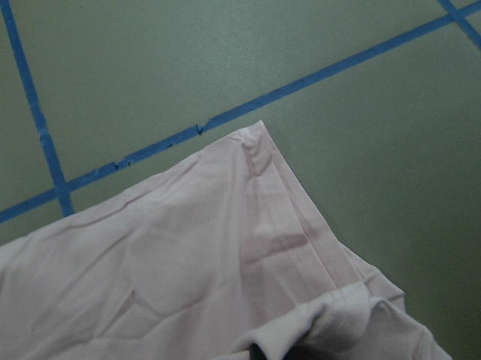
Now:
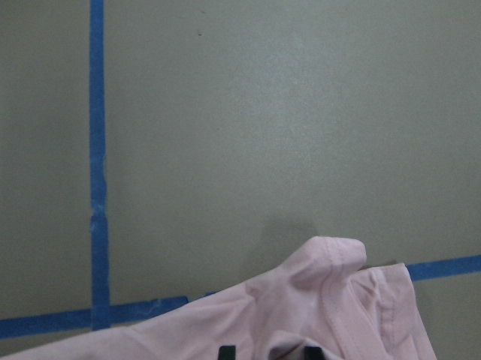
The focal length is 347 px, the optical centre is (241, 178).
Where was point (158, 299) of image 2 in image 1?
[96, 169]
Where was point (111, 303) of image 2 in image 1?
[66, 181]
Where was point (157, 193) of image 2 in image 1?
[78, 110]
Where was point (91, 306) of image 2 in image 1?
[54, 186]
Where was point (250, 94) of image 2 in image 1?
[125, 31]
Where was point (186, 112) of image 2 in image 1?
[84, 56]
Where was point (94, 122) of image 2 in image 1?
[25, 83]
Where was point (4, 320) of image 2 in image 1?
[1, 211]
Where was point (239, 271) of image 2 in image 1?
[144, 137]
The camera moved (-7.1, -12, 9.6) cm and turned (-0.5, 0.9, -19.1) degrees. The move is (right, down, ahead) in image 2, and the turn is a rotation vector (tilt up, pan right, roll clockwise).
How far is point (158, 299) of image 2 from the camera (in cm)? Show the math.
Match in image 1: (96, 169)
Lens distortion: small
Without the rotation = (96, 169) rotated by (0.5, -0.9, 19.1) degrees = (101, 118)
Shift in y = 118 - 299 = -181 px
Pixels from centre = 118 - 178 = -60 px
Depth = (focal length · move down - pixels from centre · move ahead) / shift = (347 · (-12) - (-60) · 9.6) / (-181) = (-4164 - (-576)) / (-181) = -3588 / (-181) = 19.8 cm
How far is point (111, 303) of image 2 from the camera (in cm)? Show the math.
Match in image 1: (66, 181)
Lens distortion: small
Without the rotation = (66, 181) rotated by (0.5, -0.9, 19.1) degrees = (68, 119)
Shift in y = 119 - 303 = -184 px
Pixels from centre = 119 - 178 = -59 px
Depth = (focal length · move down - pixels from centre · move ahead) / shift = (347 · (-12) - (-59) · 9.6) / (-184) = (-4164 - (-566.4)) / (-184) = -3597.6 / (-184) = 19.6 cm
